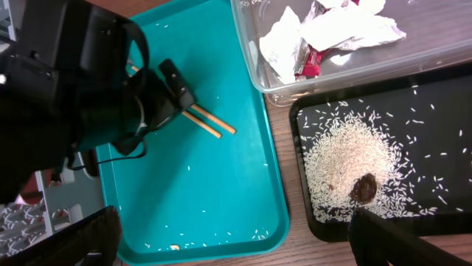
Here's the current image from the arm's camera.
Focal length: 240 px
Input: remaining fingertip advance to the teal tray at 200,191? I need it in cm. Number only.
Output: 23.6
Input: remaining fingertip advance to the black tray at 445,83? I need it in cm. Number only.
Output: 22.9
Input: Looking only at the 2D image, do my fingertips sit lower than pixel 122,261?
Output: no
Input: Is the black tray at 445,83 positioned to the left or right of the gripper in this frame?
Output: right
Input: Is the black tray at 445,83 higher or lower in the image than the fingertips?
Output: higher
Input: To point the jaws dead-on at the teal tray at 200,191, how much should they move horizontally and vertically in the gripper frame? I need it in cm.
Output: left: 5.4; down: 17.3
